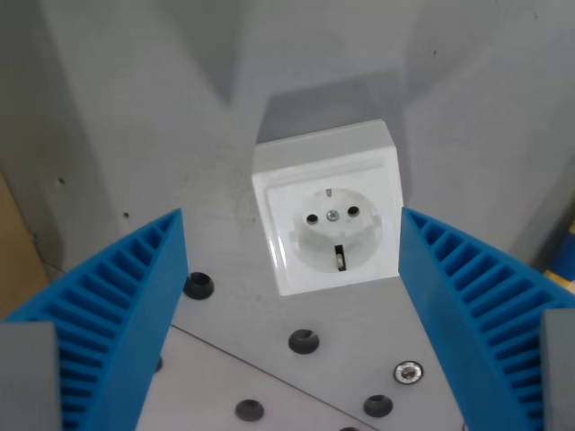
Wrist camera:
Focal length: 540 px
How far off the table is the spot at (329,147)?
It's 2.8 cm up.
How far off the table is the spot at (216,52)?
Its height is 0.0 cm.
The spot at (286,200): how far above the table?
It's 5.0 cm up.
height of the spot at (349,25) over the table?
Its height is 0.0 cm.
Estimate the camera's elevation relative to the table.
It's 26.1 cm up.
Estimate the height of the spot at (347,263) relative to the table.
Its height is 4.6 cm.
